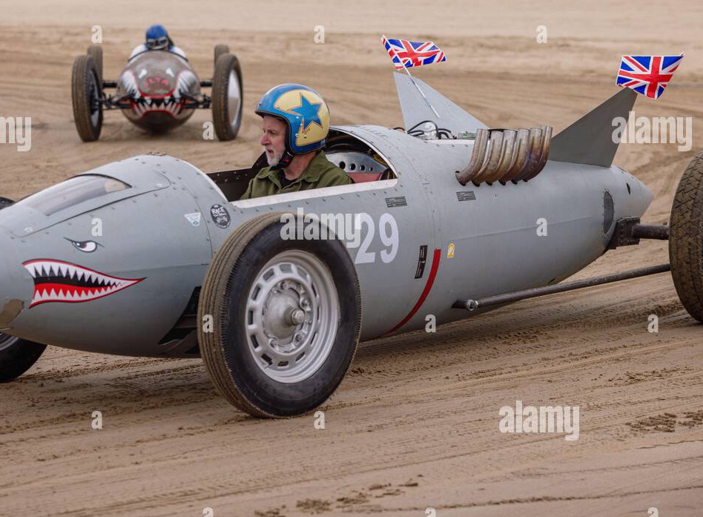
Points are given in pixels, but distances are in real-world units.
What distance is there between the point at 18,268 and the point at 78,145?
10.3 m

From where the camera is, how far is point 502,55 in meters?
23.8

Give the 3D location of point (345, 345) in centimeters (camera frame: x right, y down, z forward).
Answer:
(-3, 41, 640)

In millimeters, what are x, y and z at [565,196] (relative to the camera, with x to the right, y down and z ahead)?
(1288, -375, 8251)

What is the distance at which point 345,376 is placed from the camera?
7.17 metres

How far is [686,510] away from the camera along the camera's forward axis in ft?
16.9

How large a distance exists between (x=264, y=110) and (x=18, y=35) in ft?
67.3

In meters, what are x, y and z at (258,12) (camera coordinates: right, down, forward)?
(-1.94, -5.14, 28.46)

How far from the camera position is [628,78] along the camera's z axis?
8.39 metres

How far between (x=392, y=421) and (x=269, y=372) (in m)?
0.61

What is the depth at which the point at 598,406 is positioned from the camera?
21.5 feet

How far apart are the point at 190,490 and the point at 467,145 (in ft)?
10.9

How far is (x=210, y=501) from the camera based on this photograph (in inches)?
204

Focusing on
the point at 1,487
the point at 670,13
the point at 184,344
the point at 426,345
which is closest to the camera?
the point at 1,487

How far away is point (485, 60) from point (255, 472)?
734 inches

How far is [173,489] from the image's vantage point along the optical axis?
5315 mm

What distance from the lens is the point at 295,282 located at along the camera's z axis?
6316 millimetres

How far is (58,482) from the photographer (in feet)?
17.6

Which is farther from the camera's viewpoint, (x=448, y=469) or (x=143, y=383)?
(x=143, y=383)

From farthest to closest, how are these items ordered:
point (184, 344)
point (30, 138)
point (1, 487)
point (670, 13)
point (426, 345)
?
point (670, 13) → point (30, 138) → point (426, 345) → point (184, 344) → point (1, 487)

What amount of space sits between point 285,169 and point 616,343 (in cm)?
227

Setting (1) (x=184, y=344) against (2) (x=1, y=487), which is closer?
(2) (x=1, y=487)

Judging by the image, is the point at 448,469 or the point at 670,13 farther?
the point at 670,13
